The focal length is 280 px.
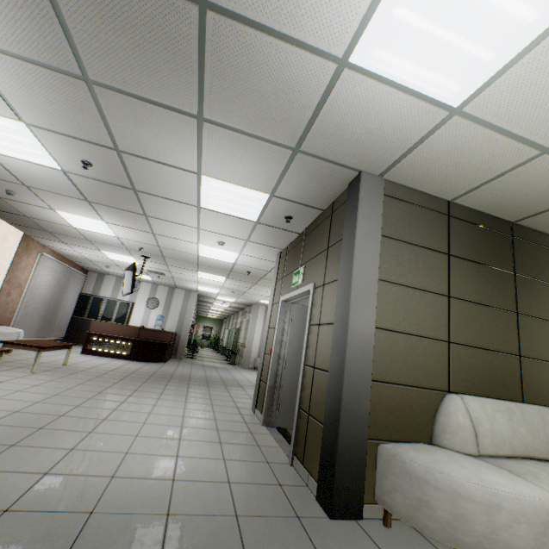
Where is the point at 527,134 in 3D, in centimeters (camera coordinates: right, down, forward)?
(210, -117, 229)

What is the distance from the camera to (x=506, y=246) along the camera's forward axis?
137 inches

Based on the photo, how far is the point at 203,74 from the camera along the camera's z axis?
2.25m

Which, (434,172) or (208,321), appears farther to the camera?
(208,321)

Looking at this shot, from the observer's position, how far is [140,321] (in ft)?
42.8

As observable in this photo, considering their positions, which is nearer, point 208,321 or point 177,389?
point 177,389

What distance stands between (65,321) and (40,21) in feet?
40.2

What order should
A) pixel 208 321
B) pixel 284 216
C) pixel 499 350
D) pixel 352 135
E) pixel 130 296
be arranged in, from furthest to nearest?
pixel 208 321 → pixel 130 296 → pixel 284 216 → pixel 499 350 → pixel 352 135

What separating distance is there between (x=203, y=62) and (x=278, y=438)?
4515 mm

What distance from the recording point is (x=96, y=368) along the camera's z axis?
23.7 feet

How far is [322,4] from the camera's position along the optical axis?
166 centimetres

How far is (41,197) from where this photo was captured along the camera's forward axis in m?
5.27

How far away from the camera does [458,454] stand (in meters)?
2.31

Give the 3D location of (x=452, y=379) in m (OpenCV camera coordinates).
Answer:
(1.85, 1.09, 2.86)

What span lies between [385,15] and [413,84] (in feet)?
1.78

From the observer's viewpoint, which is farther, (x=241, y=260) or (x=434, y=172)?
(x=241, y=260)

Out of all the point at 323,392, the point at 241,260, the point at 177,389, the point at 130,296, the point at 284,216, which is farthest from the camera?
the point at 130,296

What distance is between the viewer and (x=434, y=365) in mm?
2837

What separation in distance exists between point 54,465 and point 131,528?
1120mm

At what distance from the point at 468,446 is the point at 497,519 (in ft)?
2.28

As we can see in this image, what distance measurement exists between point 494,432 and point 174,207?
5.08 meters

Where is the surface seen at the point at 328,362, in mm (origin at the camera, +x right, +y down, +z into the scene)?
(570, 923, 2901)

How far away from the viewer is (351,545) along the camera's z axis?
197 centimetres
